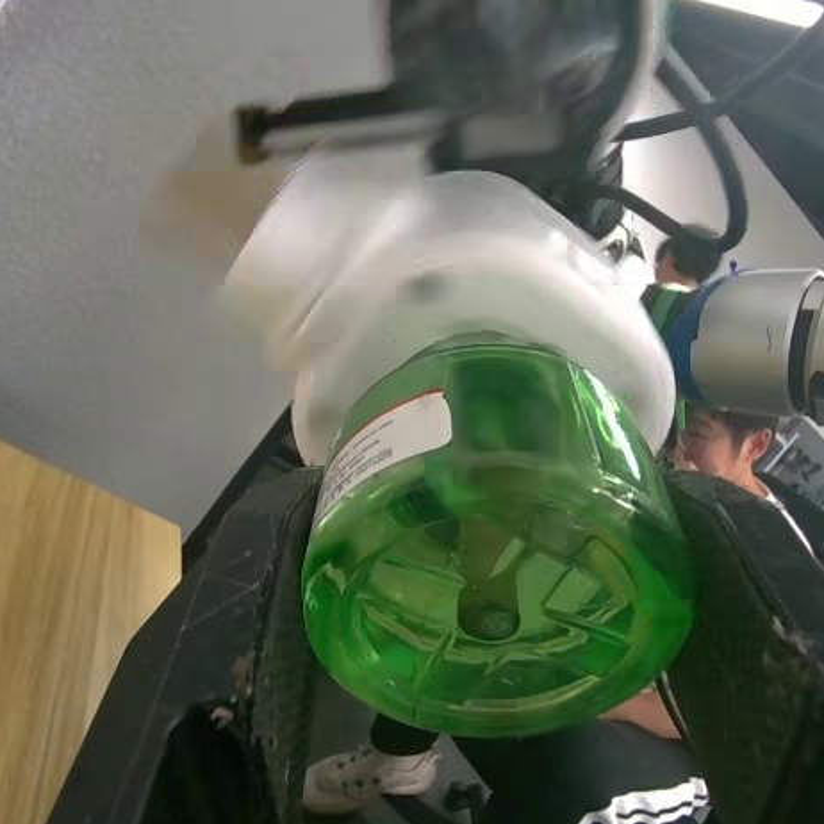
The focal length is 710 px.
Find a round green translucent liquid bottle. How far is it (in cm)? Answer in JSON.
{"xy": [498, 580], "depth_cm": 7.6}
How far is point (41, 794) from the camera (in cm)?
28.9
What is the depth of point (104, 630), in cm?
39.0
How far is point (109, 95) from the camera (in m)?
0.564
